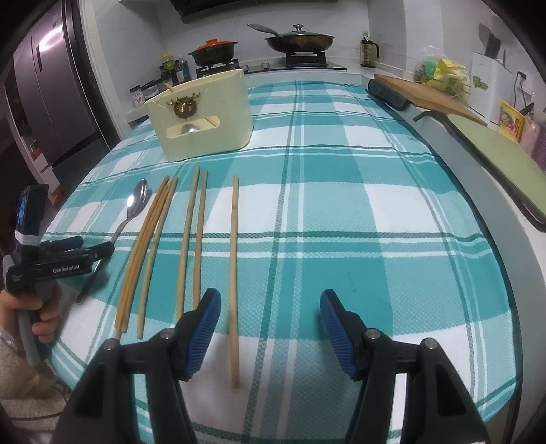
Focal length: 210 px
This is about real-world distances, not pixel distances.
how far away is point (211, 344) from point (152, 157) roughly 0.39 metres
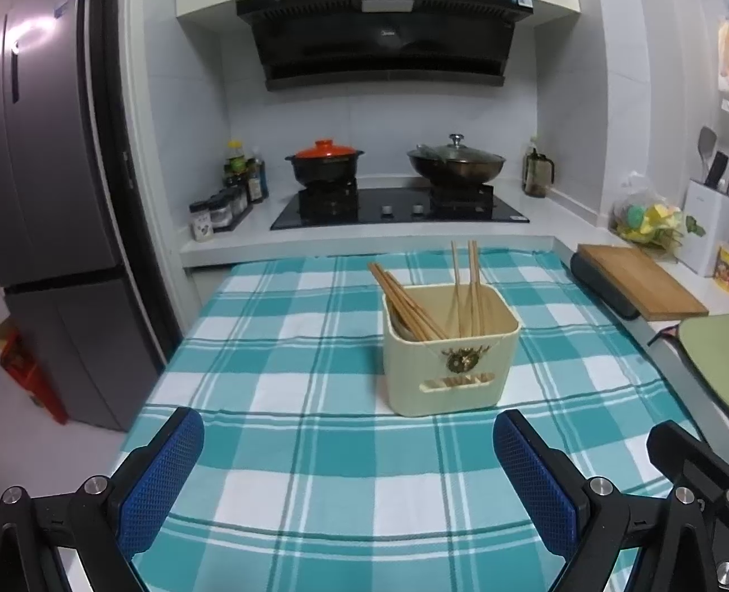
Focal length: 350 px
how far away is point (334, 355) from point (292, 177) roughly 1.00 metres
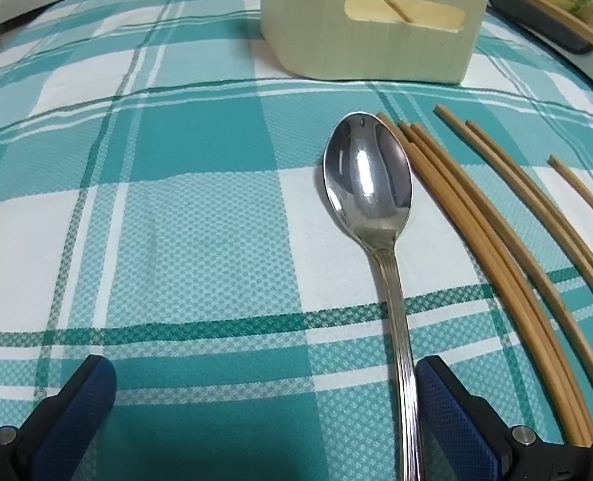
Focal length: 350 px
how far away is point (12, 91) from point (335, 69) roughly 0.28 metres
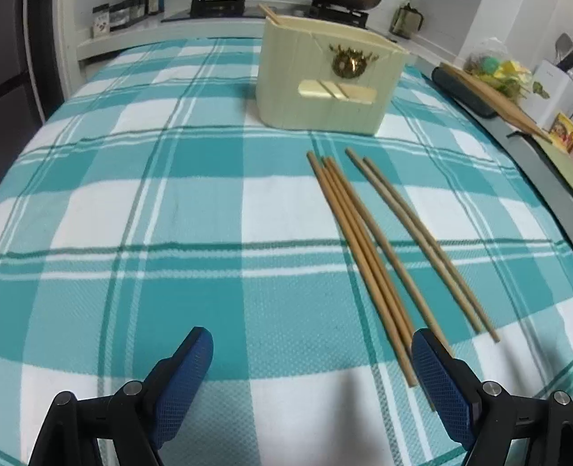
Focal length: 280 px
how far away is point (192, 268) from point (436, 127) roughly 0.44 metres
